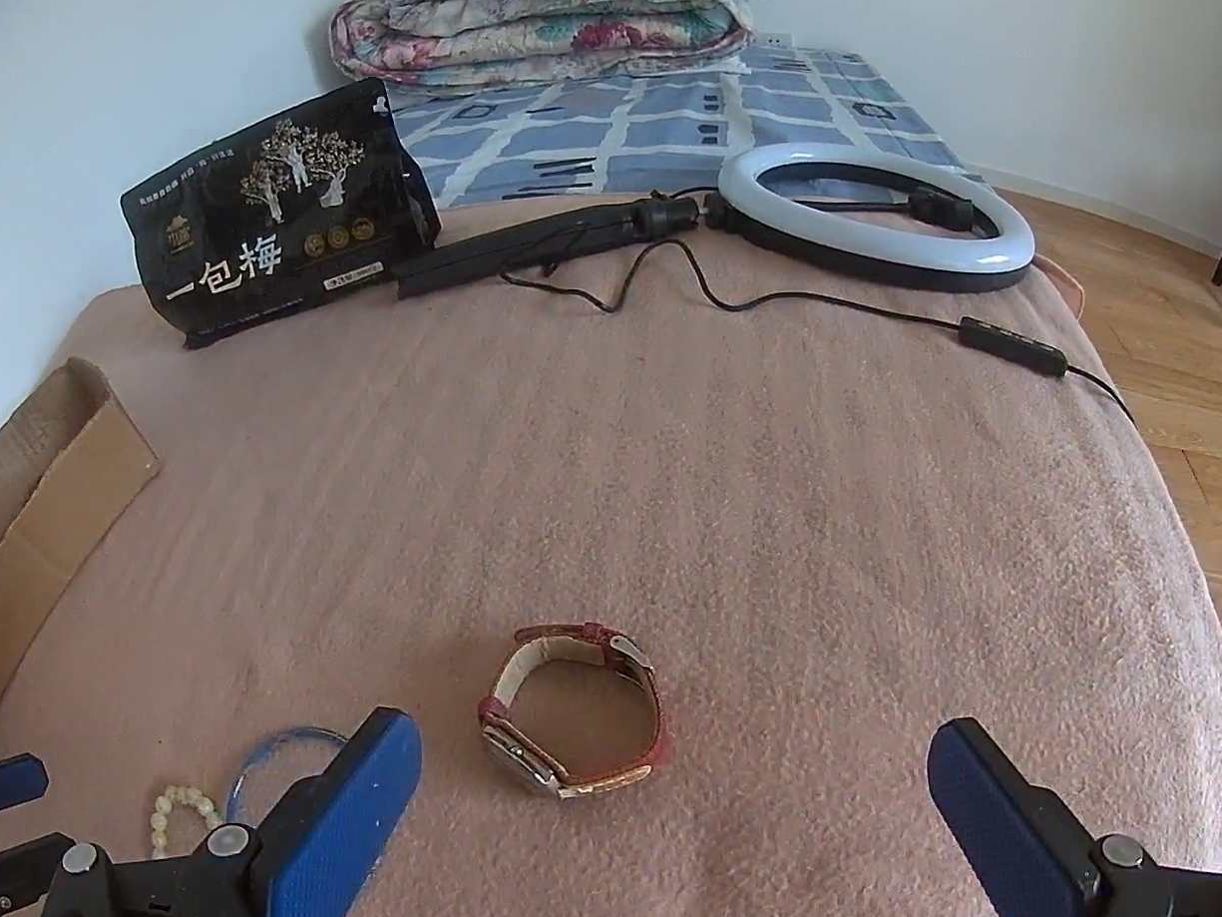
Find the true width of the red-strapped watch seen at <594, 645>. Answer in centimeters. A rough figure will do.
That'd be about 6 centimeters.
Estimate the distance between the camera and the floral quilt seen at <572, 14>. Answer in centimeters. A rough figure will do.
Roughly 73 centimeters from the viewpoint.
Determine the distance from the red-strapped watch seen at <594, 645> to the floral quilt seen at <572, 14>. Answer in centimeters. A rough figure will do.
Approximately 105 centimeters.
